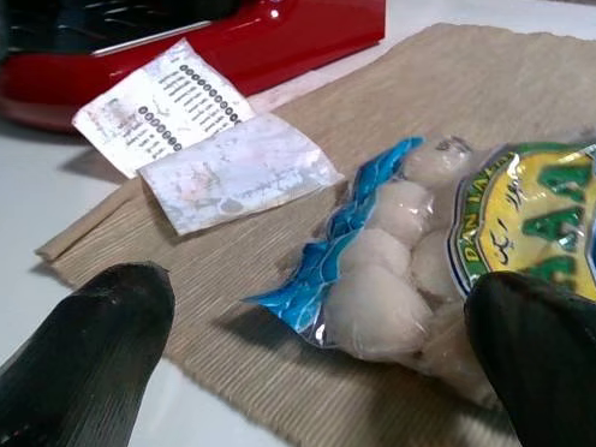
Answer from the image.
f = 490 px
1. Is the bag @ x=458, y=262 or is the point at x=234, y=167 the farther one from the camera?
the point at x=234, y=167
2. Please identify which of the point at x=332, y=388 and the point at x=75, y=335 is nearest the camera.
the point at x=75, y=335
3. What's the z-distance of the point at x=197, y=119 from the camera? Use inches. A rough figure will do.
9 inches
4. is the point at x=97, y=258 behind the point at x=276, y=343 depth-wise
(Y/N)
Y
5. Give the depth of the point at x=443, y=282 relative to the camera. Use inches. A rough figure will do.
5 inches
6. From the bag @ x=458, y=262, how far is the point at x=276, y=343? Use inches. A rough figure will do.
2 inches
